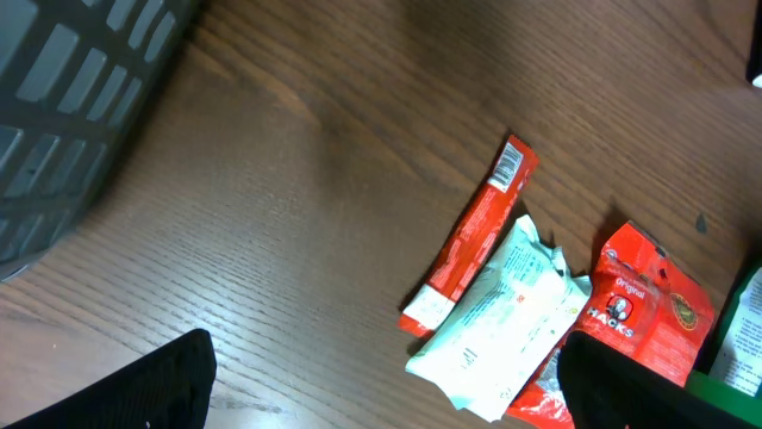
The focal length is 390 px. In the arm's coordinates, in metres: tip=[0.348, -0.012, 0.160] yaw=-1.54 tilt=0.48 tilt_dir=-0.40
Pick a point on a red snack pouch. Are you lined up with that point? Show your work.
Red snack pouch: pixel (469, 244)
Going straight down, the gripper lands at: (328, 260)
Gap right in the image ≈ 0.096 m
Gap up in the image ≈ 0.010 m
Image right, in the arm's axes = (cos(yaw), sin(yaw)) = (cos(-1.54), sin(-1.54)) = (0.031, -1.000)
Image up, in the arm's axes = (-sin(yaw), cos(yaw)) = (1.000, 0.031)
Move = gap right × image right + gap up × image up = 0.096 × (0.031, -1.000) + 0.010 × (1.000, 0.031) = (0.013, -0.096) m
Goal = tip + move = (0.348, -0.012) + (0.013, -0.096) = (0.361, -0.108) m
Distance to move = √(0.013² + (-0.096)²) = 0.097 m
Lined up (within 0.02 m)? 0.097 ≥ 0.02, so no
